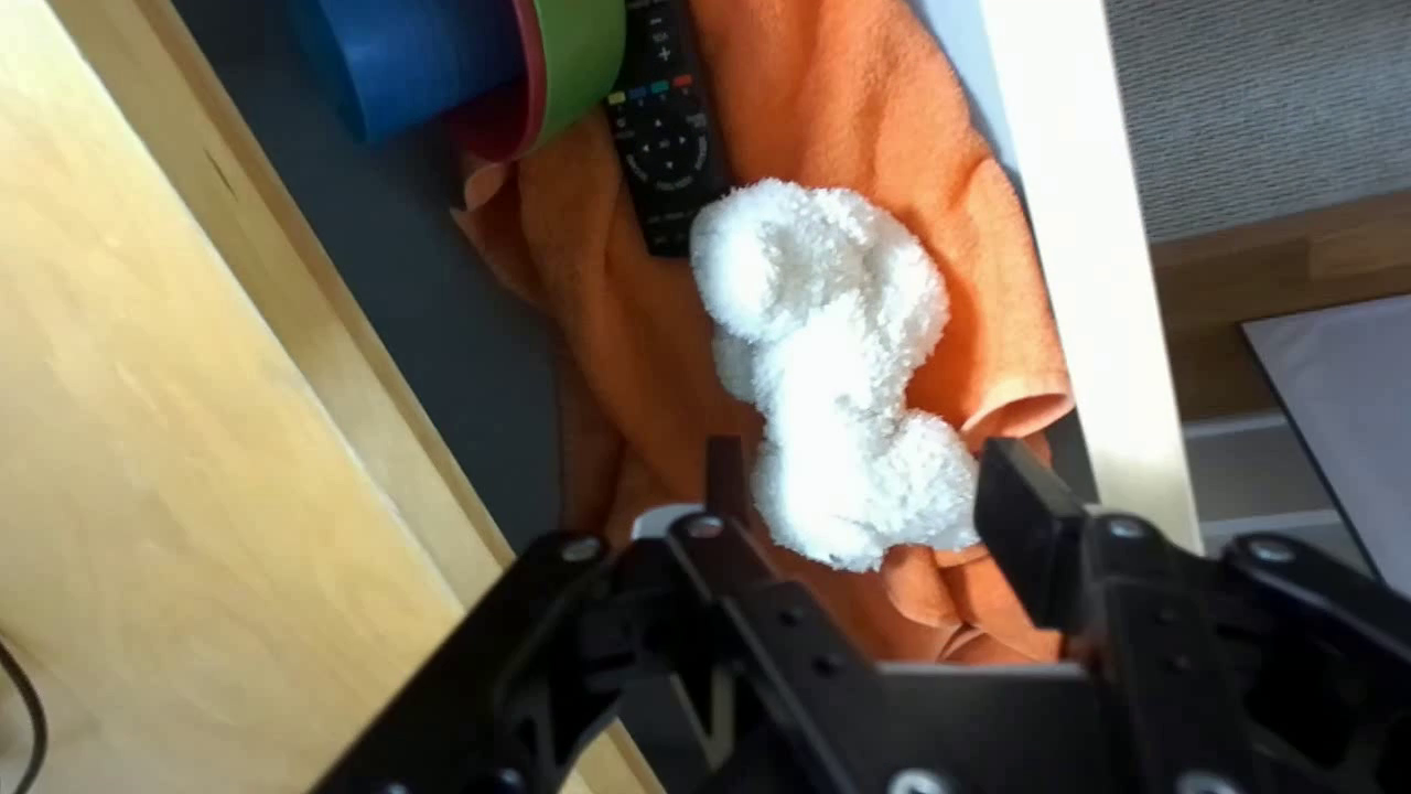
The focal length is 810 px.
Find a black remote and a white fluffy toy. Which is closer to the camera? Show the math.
Black remote: pixel (667, 143), depth ≈ 35.8 cm
White fluffy toy: pixel (827, 365), depth ≈ 32.5 cm
Comparison: 32.5 < 35.8
Closer to the camera: white fluffy toy
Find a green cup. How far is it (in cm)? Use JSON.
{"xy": [579, 67], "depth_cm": 30.8}
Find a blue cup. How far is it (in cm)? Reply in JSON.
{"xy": [423, 55], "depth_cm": 29.9}
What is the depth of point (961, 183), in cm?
34.3
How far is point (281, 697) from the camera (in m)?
0.32
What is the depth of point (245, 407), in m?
0.24
